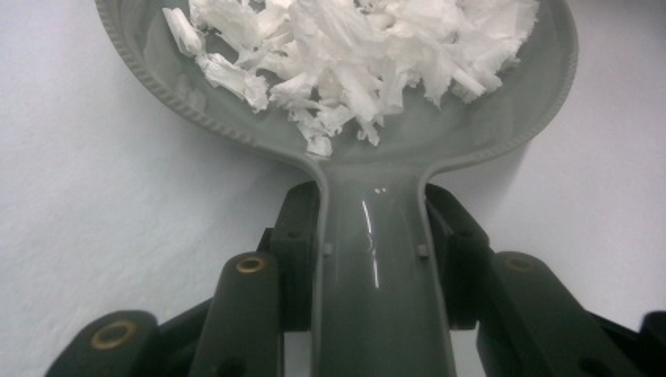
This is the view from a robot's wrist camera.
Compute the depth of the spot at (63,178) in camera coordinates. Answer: Its depth is about 0.115 m.
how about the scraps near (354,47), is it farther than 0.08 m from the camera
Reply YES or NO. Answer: YES.
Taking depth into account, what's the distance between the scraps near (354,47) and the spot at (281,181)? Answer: 0.056 m or so.
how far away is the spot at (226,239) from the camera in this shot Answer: Roughly 0.116 m.
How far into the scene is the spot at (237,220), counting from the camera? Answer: 0.119 m or so.
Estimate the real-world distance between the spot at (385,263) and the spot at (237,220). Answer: 0.060 m
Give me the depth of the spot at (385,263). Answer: Maybe 0.080 m.
